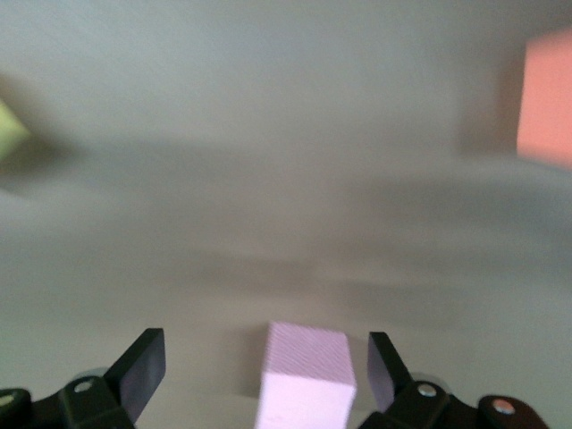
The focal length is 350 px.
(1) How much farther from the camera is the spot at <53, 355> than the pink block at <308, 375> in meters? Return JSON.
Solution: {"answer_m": 0.070}
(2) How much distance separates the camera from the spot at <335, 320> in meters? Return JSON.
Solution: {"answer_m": 0.278}
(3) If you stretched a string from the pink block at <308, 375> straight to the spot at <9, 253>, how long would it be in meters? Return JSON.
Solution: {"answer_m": 0.251}
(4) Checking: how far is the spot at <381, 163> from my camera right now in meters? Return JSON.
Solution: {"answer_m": 0.238}
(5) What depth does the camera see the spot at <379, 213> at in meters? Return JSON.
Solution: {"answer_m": 0.249}
